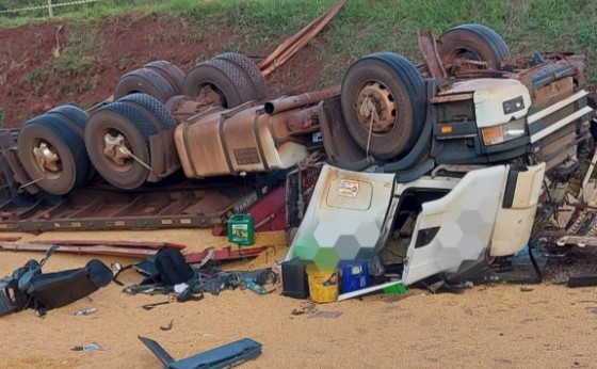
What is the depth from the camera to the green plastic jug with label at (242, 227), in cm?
777.3
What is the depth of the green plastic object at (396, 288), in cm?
623.0
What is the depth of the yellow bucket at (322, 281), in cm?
633.2
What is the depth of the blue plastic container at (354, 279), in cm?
634.8
